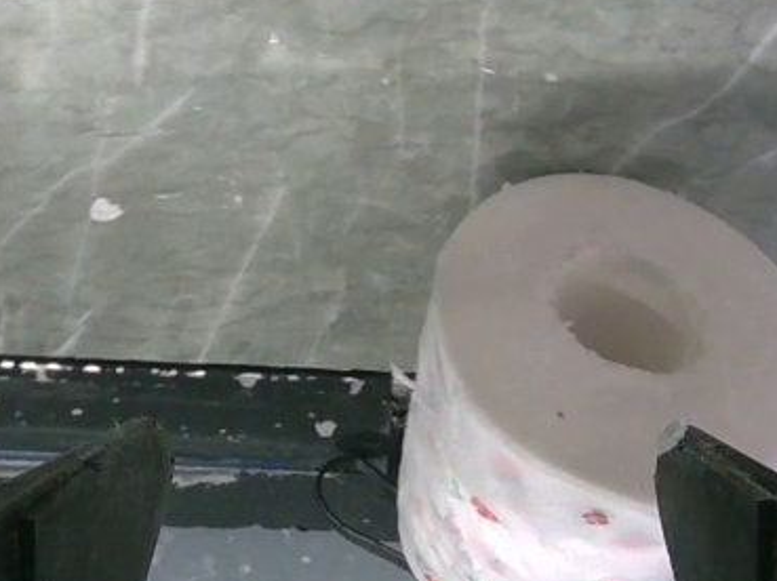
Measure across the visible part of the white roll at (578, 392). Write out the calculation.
Actual size ≈ 14.3 cm
Edge pixels: (413, 567), (733, 230)
Apparent size = √((733 - 413)² + (567 - 230)²) = 465 px
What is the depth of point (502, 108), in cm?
24.0
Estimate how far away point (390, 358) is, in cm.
31.8
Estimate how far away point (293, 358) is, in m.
0.32
